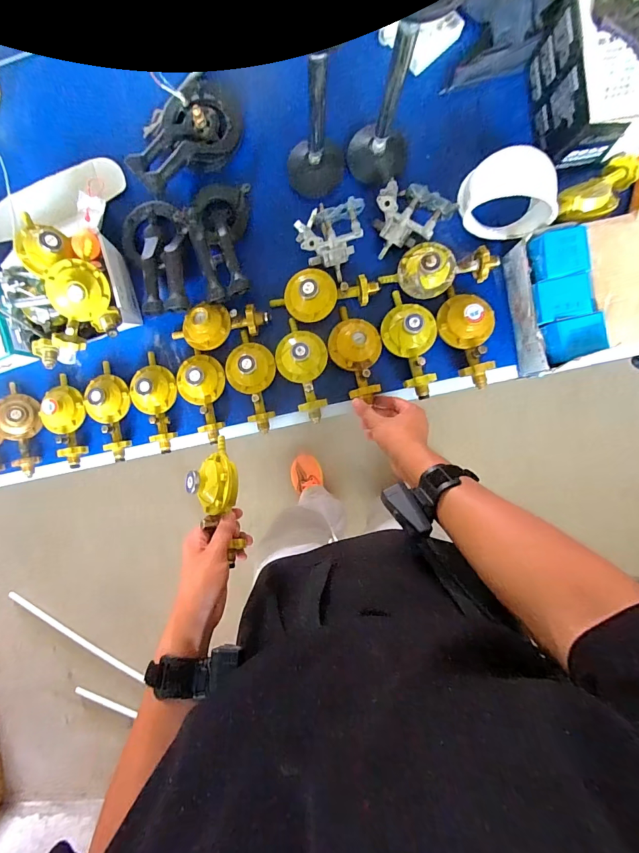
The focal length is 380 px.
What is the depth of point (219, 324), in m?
0.612
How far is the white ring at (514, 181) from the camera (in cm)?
57.3
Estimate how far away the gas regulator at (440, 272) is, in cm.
58.2
